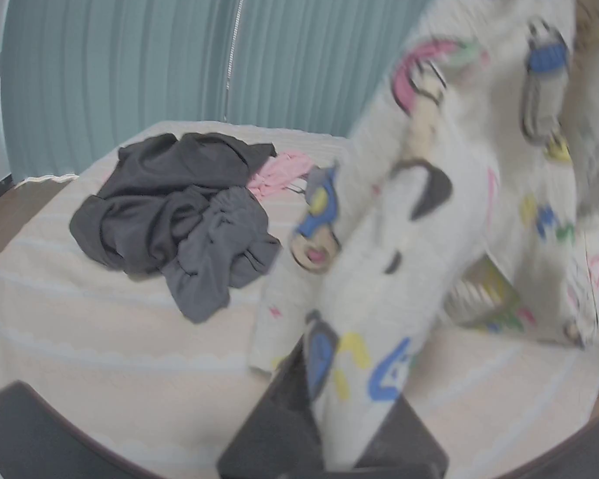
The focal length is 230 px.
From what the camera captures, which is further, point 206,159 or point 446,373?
point 206,159

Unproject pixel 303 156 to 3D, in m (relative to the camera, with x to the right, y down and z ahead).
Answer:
(0.008, -0.214, 0.561)

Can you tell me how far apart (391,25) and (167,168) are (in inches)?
72.63

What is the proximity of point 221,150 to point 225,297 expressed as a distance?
263 millimetres

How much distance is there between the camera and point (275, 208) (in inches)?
17.06

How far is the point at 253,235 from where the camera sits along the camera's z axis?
279 mm

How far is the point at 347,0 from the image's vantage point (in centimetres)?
93.6

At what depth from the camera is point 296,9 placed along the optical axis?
36.89 inches

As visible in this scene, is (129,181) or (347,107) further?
(347,107)

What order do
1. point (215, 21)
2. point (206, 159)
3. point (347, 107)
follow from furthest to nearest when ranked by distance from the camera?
point (347, 107), point (215, 21), point (206, 159)

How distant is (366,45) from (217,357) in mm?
1826

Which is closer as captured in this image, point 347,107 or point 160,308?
point 160,308

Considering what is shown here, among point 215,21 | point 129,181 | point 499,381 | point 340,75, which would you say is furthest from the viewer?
point 340,75

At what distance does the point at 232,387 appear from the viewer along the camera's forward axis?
17.5 cm

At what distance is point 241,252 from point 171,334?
0.374ft

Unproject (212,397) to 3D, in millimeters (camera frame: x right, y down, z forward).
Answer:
(-73, 130, 164)

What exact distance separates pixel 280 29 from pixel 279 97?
0.43 meters

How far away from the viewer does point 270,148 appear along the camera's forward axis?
1.651 feet

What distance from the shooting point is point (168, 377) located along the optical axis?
16.9cm

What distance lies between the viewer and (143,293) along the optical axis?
23.2cm

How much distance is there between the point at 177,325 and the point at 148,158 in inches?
8.96

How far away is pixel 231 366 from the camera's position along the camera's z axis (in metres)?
0.19

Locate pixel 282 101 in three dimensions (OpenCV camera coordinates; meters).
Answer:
(-0.132, -0.892, 1.305)
